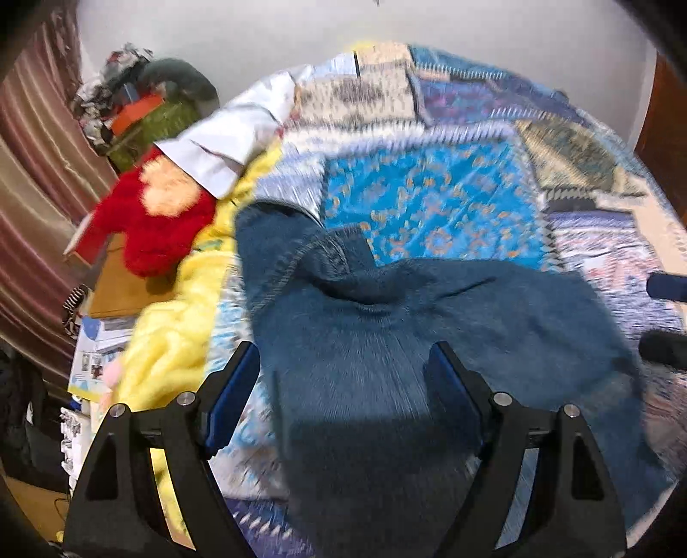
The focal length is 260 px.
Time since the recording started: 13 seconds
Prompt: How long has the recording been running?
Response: The recording has been running for 13 seconds.

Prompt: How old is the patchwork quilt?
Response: The photo can't tell me that.

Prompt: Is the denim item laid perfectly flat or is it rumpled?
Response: The denim item is rumpled, with its top edge folded over.

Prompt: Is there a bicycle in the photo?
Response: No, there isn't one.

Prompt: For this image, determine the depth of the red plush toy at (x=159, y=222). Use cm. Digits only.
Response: 31.7

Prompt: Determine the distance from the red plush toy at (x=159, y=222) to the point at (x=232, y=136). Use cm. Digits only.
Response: 21.4

